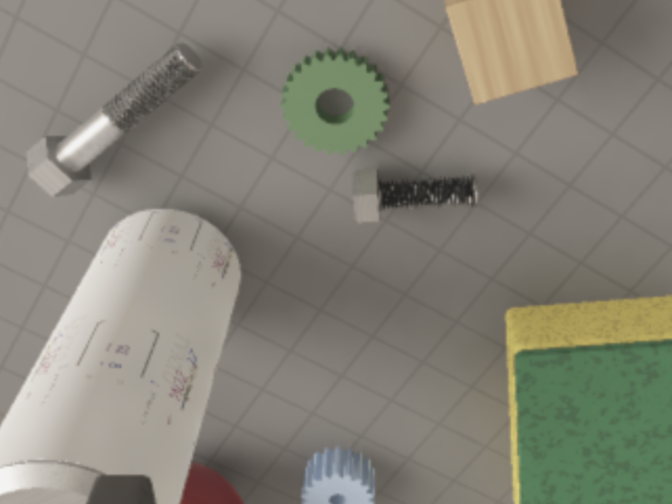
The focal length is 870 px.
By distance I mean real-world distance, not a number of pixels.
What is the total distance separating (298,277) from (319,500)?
0.106 meters

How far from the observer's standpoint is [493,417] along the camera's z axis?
376mm

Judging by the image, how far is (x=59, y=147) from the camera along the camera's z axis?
305 mm

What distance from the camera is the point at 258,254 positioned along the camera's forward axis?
338 mm

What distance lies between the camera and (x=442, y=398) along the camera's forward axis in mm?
372

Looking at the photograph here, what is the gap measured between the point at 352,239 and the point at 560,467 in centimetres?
12.1

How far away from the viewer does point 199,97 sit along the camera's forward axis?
305 millimetres

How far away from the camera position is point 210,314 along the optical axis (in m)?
0.294

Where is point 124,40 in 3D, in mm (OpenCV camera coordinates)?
(-71, -72, 296)

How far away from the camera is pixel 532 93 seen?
29.7 cm

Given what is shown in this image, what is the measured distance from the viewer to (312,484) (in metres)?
0.382

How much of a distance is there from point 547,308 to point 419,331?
2.03 inches

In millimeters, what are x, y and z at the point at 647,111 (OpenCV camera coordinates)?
(109, -49, 298)
